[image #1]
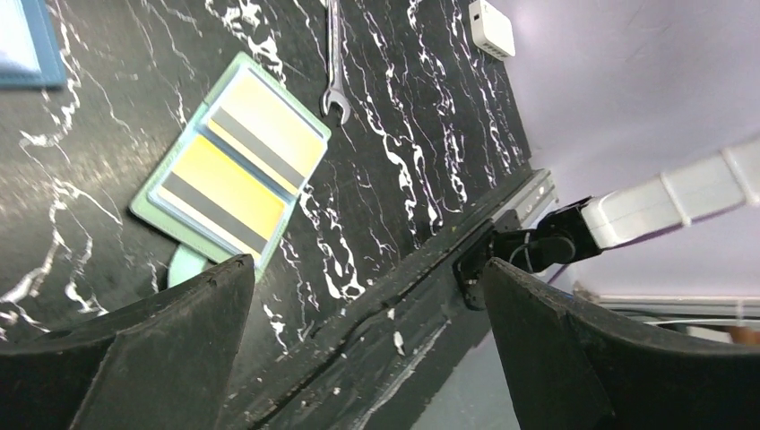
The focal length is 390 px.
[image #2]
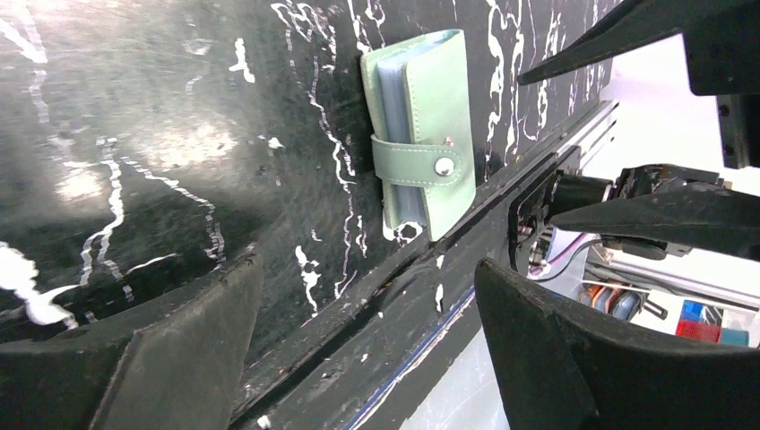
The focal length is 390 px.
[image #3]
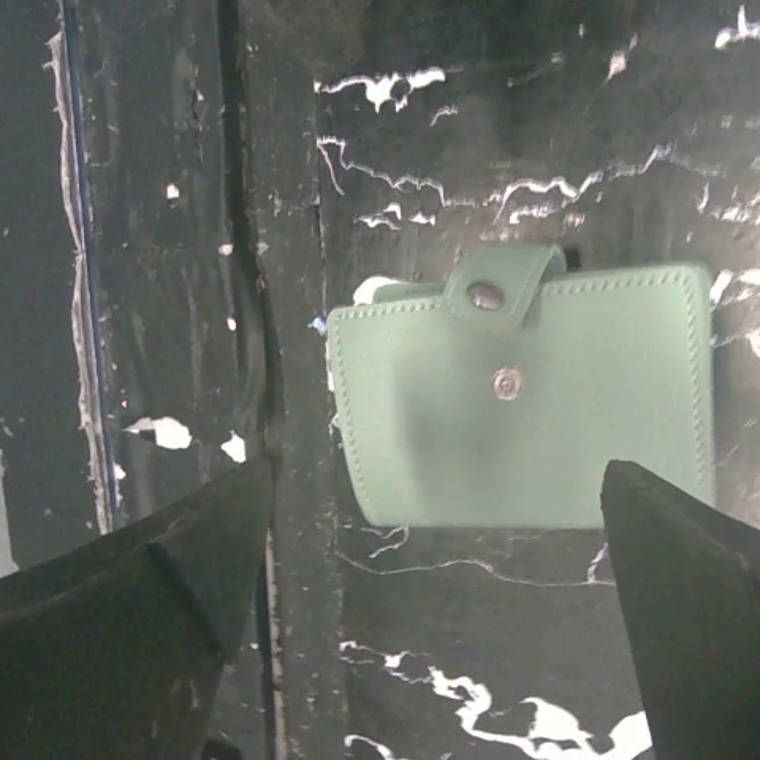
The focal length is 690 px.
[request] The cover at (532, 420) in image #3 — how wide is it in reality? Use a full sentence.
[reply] The real width of the cover at (532, 420) in image #3 is roughly 109 mm.
